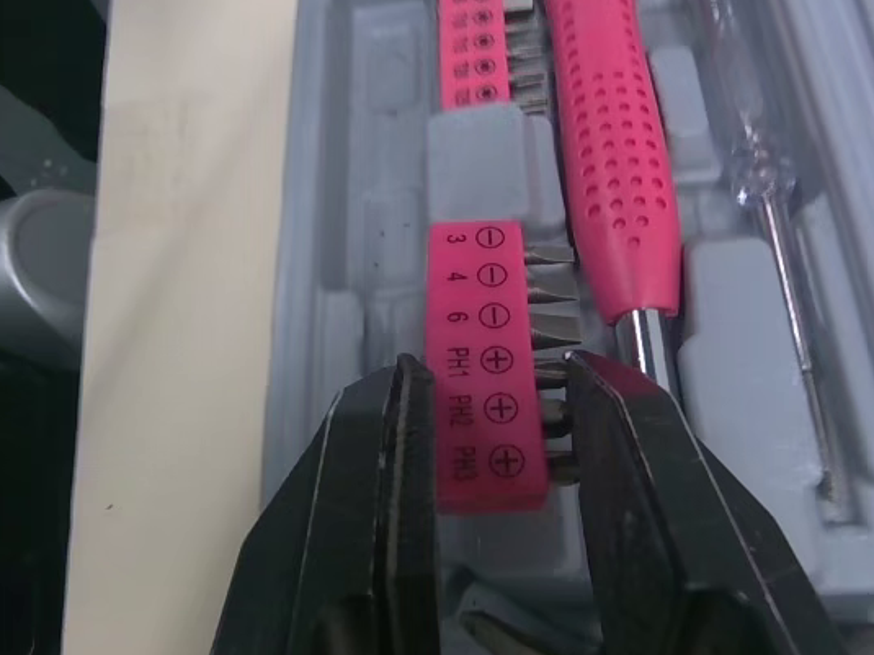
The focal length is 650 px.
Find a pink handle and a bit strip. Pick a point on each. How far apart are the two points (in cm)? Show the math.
Pink handle: at (613, 126), depth ≈ 13.3 cm
Bit strip: at (477, 298), depth ≈ 12.3 cm
Offset in the image plane ≈ 4.6 cm
Depth offset = 13.3 − 12.3 = 1.0 cm
Straight-line distance = √(offset in the image plane² + depth offset²) = √(4.6² + 1.0²) = 4.7 cm
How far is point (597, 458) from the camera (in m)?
0.082
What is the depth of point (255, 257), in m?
0.160
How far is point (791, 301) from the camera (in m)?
0.120
